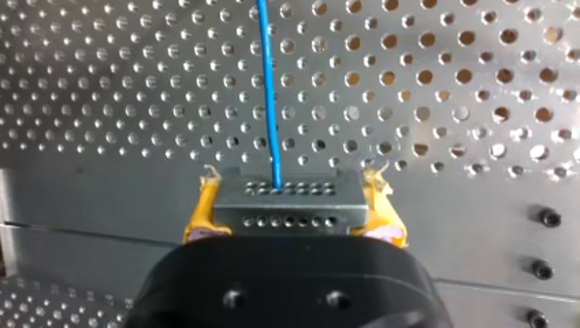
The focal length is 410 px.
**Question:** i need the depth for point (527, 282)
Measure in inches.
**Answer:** 9.2in

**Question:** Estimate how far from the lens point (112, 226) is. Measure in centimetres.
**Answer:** 32.7cm

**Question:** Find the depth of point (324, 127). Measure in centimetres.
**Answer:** 25.5cm

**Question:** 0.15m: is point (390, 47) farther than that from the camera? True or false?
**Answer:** true

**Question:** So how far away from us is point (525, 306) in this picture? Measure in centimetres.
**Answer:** 23.5cm

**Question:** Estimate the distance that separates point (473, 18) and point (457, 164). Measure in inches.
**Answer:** 3.1in

